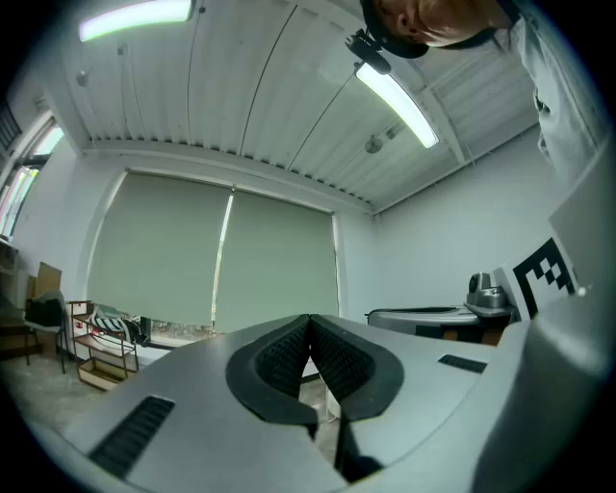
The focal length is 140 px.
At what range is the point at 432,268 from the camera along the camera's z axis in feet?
6.93

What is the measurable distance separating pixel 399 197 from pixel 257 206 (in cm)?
275.4

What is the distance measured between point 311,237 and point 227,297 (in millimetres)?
1572

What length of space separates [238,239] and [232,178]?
3.007 feet

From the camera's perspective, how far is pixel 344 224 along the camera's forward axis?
272.0 cm

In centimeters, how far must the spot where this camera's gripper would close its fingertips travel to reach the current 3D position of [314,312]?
223.4

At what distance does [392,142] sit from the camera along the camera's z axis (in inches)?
66.12

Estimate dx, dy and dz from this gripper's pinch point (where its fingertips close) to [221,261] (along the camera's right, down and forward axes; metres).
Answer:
(-1.090, 0.161, 1.575)

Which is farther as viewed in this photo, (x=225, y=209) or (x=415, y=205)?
(x=415, y=205)

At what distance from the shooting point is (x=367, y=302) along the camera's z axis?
245.7 cm

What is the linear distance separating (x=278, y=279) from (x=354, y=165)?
217.0cm

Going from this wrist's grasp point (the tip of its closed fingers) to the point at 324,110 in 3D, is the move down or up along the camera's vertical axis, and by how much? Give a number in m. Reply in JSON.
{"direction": "up", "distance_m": 1.619}

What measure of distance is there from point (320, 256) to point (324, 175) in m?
1.43

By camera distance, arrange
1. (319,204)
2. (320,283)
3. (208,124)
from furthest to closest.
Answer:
(319,204)
(320,283)
(208,124)

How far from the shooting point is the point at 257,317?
1.70 meters

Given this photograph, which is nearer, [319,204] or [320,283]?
[320,283]

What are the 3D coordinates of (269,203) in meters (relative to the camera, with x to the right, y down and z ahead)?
(-0.604, -0.662, 2.269)

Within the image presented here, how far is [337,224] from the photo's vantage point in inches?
109.61

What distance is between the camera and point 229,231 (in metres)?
1.83

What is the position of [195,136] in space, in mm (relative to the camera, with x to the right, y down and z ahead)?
(-1530, -1490, 1426)

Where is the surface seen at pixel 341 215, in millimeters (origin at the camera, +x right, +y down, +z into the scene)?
(660, -572, 2765)

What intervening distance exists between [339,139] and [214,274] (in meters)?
2.42

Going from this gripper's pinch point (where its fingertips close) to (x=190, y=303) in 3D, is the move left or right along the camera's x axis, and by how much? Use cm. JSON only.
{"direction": "left", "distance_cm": 136.8}

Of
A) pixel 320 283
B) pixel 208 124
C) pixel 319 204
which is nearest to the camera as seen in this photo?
pixel 208 124

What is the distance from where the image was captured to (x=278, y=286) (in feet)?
6.45

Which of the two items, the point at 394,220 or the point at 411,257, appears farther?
the point at 394,220

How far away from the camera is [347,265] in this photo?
2471 millimetres
